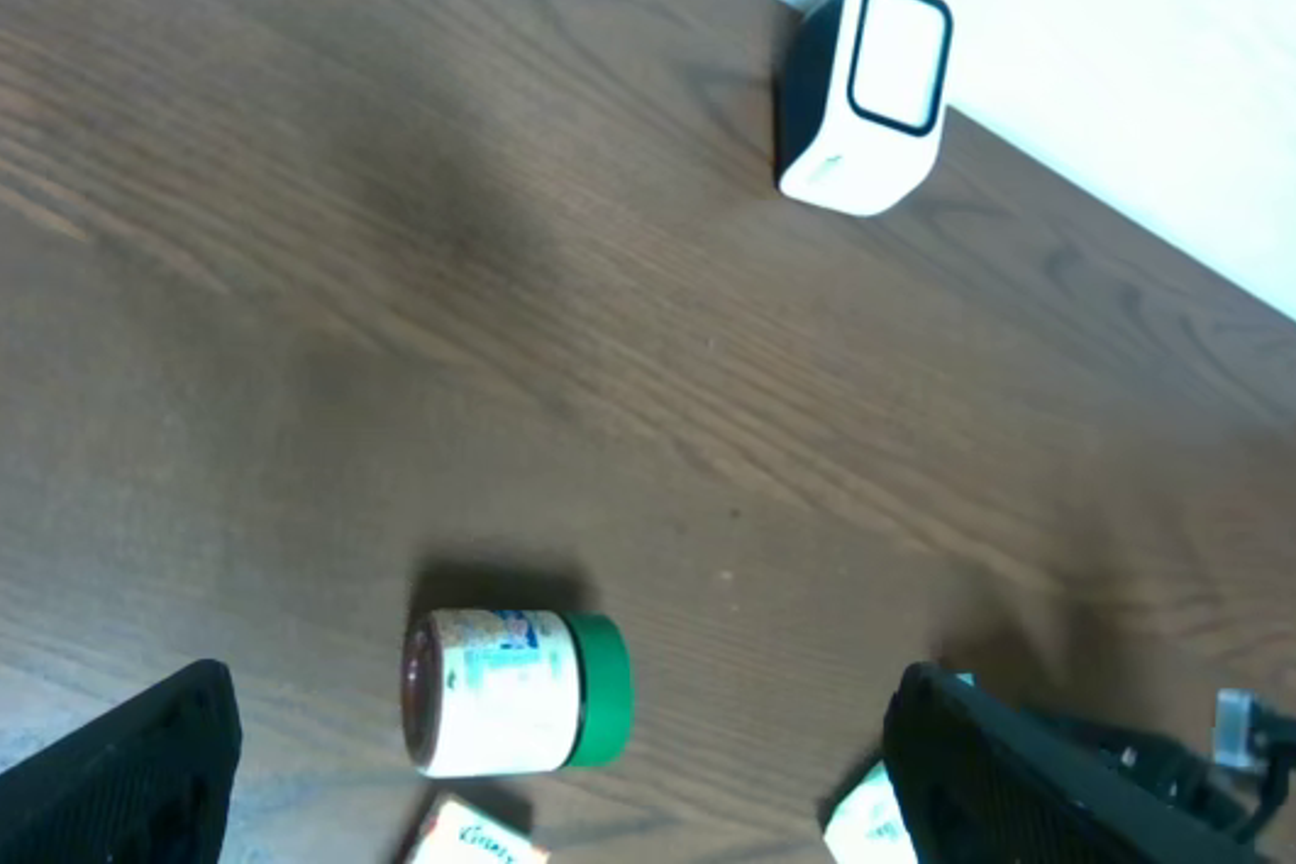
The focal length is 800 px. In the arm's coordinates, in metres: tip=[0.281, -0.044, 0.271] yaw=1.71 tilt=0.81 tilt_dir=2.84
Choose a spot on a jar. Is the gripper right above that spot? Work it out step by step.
Jar: pixel (513, 694)
Going straight down, the gripper lands at: (287, 647)
Gap right in the picture ≈ 0.079 m
Gap up in the picture ≈ -0.015 m
Picture right, in the arm's axes = (cos(yaw), sin(yaw)) = (cos(1.71), sin(1.71)) = (-0.139, 0.990)
Picture up, in the arm's axes = (-sin(yaw), cos(yaw)) = (-0.990, -0.139)
Move = gap right × picture right + gap up × picture up = 0.079 × (-0.139, 0.990) + (-0.015) × (-0.990, -0.139) = (0.004, 0.080) m
Target = tip + move = (0.281, -0.044) + (0.004, 0.080) = (0.285, 0.036) m
Length of the move = √(0.004² + 0.080²) = 0.080 m
Lined up (within 0.02 m)? 0.080 ≥ 0.02, so no
